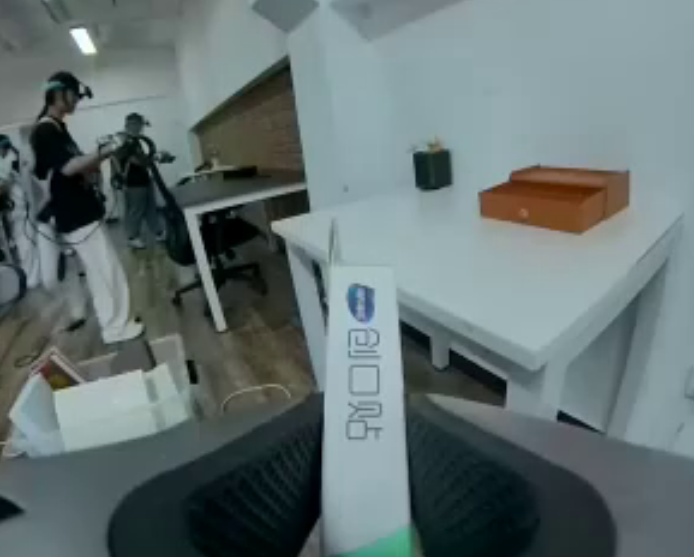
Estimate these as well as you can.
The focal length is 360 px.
Taking depth into account, the bandage box at pixel (x=363, y=442) and the surface at (x=471, y=200) are 3.1 ft apart.
In this image, the depth of the surface at (x=109, y=90) is roughly 15.7 ft.
The bandage box at pixel (x=363, y=442) appears at a camera distance of 0.3 ft.
Depth comparison of the surface at (x=356, y=279) and the surface at (x=94, y=267): the farther is the surface at (x=94, y=267).
